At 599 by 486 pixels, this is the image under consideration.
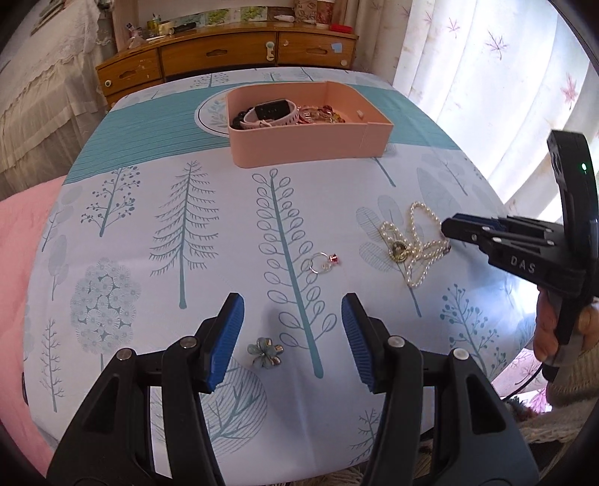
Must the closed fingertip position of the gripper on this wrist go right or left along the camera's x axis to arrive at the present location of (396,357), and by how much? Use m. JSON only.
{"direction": "right", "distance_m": 0.036}

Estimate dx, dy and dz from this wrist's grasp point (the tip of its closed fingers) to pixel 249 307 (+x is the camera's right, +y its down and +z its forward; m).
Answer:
(-0.031, 0.017, 0.024)

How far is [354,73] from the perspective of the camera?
0.46 metres

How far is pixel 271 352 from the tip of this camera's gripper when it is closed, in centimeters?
4.6

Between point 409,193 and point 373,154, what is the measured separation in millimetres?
64

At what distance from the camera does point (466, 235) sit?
15.8cm

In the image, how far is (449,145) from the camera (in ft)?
1.02

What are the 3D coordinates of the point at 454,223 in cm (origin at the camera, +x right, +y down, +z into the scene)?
(14.3, -1.0, 16.9)

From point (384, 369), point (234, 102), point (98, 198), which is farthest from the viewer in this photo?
point (234, 102)

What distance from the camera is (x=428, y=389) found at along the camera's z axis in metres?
0.12

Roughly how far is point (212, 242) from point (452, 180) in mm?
302

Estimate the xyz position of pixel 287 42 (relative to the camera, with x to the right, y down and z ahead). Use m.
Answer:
(-0.026, -0.792, 0.703)

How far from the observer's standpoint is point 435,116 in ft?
1.60

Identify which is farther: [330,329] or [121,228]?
[121,228]

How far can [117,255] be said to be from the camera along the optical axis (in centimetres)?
16.5

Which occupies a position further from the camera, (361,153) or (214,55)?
(214,55)

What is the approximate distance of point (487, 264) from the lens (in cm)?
18.5

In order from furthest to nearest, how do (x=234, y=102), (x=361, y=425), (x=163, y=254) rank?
(x=234, y=102), (x=163, y=254), (x=361, y=425)

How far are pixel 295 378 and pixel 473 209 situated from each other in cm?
27.8

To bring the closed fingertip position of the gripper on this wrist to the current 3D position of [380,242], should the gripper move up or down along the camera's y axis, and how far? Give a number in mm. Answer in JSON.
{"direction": "up", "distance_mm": 28}

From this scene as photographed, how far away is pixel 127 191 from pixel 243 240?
15.5 centimetres

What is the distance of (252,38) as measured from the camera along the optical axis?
2.186 ft

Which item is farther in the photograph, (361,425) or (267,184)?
(267,184)

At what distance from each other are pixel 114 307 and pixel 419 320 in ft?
0.81

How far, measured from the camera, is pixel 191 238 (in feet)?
0.59

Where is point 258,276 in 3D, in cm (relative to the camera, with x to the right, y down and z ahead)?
(-2.6, 3.1, 16.7)

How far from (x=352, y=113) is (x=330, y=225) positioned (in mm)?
196
